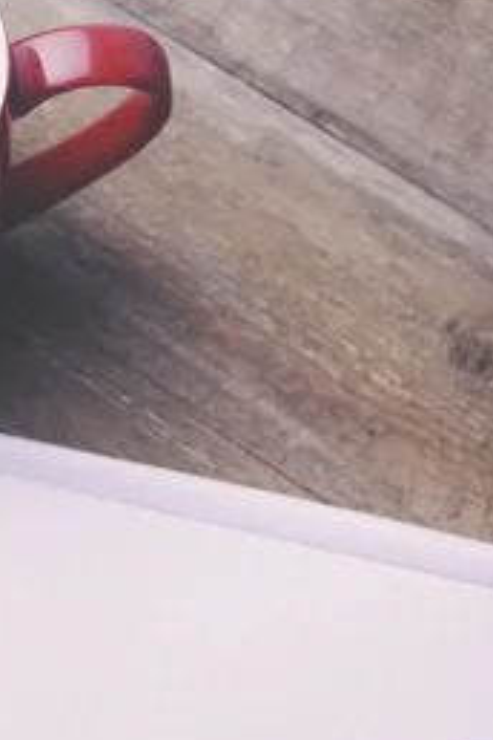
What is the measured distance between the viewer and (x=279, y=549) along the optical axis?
662mm

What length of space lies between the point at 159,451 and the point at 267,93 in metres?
0.13

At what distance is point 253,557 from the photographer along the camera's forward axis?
2.17ft

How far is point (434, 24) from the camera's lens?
72 cm

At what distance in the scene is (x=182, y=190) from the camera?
0.70 meters

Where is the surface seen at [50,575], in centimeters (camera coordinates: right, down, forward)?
(-6, 7, 66)

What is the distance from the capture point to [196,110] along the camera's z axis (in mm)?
706

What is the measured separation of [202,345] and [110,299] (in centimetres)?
4

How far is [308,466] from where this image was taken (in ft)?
2.23

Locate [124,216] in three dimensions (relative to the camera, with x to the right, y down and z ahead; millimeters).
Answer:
(-42, -53, 699)

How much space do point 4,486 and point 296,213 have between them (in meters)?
0.14

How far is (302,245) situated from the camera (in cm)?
70

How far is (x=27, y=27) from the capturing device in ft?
2.33

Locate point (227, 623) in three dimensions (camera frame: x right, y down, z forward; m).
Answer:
(-0.01, 0.08, 0.65)

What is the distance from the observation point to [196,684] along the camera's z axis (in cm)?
65

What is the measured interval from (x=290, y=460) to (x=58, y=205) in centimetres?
12

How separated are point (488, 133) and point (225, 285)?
108 mm

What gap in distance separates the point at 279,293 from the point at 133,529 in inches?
3.9
